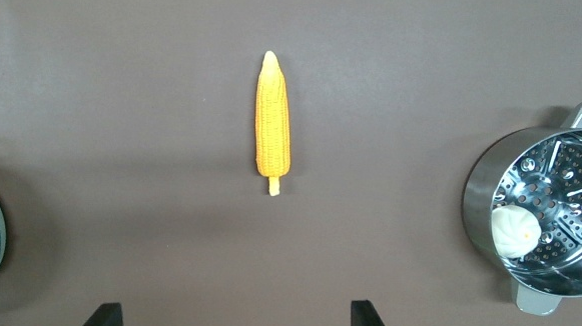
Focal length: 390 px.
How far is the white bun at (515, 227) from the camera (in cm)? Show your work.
Real size ≈ 7.9 cm
Edges: (511, 204), (521, 257)
Size in the image = √((521 - 511)² + (257 - 204)²) = 54 px
Depth = focal length × real size / size in the image = 390 × 7.9 / 54 = 57.1 cm
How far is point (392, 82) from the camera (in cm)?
57.7
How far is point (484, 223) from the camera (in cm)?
54.2
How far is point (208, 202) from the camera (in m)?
0.61
